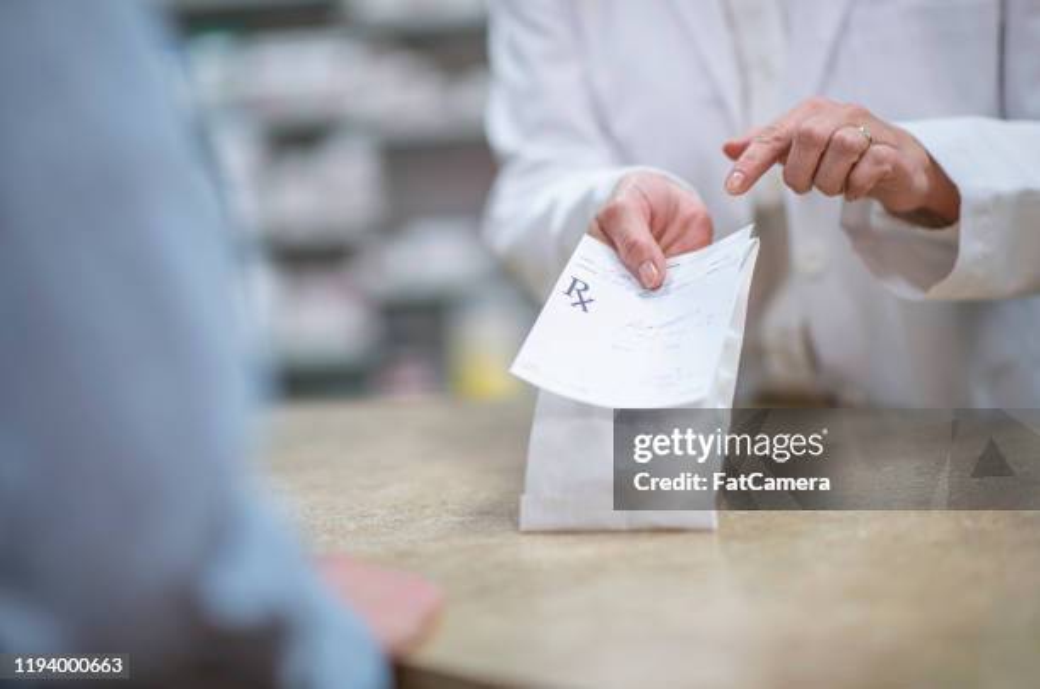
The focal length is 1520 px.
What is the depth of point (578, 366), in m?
1.054
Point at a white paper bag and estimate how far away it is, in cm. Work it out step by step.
Location: (592, 449)
Endpoints: (520, 528), (755, 259)
Size in pixels = sqrt((755 - 520)^2 + (528 - 259)^2) = 357 px
True size: about 25.0 cm
Distance from the camera = focal length * true size / size in pixels = 1520 * 25.0 / 357 = 106.4 cm
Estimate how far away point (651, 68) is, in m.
1.478
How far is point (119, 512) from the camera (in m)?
0.768
